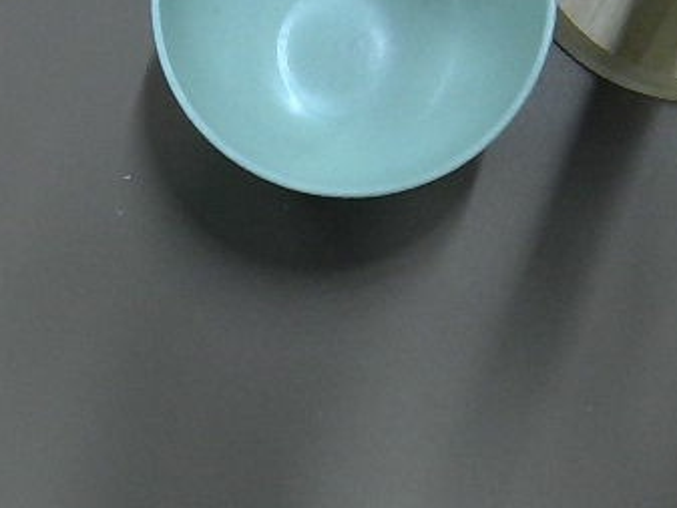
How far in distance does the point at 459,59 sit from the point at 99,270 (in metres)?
0.16

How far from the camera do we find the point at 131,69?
369 mm

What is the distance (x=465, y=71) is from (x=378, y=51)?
0.04 m

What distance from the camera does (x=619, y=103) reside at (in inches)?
14.64

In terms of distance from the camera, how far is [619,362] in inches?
14.21

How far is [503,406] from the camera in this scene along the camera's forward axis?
0.36 meters

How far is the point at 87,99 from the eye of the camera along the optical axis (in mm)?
368

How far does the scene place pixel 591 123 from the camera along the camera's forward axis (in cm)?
37.1

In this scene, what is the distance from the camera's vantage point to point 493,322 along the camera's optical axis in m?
0.36

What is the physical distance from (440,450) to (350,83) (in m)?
0.14

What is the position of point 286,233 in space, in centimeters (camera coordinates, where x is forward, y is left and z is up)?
(36.4, 2.1, 0.8)

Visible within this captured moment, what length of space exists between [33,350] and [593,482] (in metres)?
0.22

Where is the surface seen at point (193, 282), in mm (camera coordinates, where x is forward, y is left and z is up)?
(361, 57, -11)

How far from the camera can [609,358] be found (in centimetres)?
36.1

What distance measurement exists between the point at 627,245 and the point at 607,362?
45 millimetres

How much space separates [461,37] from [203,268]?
130mm

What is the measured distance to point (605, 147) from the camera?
370mm

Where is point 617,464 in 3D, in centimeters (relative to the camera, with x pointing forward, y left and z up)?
(35.7, -10.5, -8.0)
